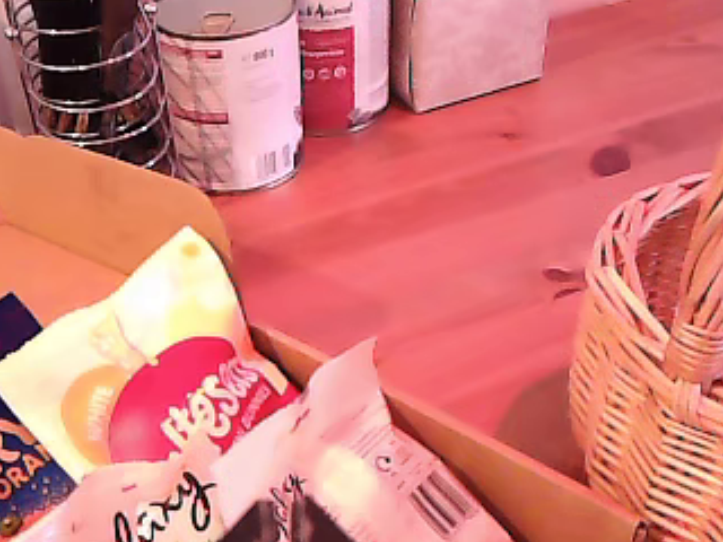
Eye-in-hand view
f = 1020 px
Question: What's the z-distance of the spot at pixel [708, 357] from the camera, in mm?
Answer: about 363 mm

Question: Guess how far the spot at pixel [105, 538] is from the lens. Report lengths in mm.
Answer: about 364 mm

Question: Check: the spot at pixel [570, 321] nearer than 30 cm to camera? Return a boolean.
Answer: false

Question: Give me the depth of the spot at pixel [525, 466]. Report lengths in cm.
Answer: about 41.1 cm

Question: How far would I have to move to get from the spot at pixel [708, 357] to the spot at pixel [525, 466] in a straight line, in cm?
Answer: about 8.6 cm

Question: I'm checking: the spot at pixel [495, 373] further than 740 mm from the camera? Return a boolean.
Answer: false

